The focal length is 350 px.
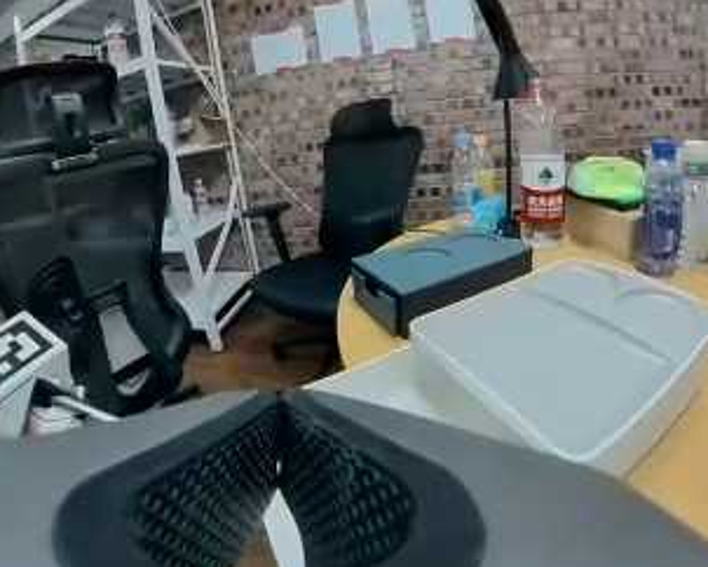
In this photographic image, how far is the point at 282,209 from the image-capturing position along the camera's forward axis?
1484mm

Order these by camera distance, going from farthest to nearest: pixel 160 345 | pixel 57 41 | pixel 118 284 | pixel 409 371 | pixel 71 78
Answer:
pixel 57 41, pixel 160 345, pixel 118 284, pixel 71 78, pixel 409 371

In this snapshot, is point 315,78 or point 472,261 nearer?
point 472,261

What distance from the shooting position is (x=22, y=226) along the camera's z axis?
498 mm

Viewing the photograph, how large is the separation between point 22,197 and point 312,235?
158.3cm

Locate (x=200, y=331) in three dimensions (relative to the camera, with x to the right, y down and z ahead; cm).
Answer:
(-79.3, 27.4, 175.9)

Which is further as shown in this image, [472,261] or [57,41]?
[57,41]

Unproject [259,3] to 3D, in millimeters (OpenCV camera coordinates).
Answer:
(-452, -1470, 1451)

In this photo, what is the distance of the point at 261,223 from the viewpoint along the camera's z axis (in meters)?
2.024

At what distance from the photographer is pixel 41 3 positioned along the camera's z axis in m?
1.439

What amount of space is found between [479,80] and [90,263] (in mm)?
1755

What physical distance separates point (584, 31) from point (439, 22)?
0.715m

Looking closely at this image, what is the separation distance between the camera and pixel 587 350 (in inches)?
11.25

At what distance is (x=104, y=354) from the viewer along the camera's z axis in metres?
0.692

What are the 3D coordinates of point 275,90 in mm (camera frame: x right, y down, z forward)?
(-395, -1028, 1665)

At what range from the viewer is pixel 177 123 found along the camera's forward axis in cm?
147.9

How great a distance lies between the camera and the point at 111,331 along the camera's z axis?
0.720 m

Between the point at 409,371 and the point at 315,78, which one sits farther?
the point at 315,78

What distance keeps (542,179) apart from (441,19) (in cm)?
129.8

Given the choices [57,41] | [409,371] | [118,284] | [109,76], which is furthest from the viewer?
[57,41]

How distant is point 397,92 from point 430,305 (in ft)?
4.857

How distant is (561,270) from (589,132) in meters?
1.612

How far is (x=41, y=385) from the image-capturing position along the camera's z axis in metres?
0.214
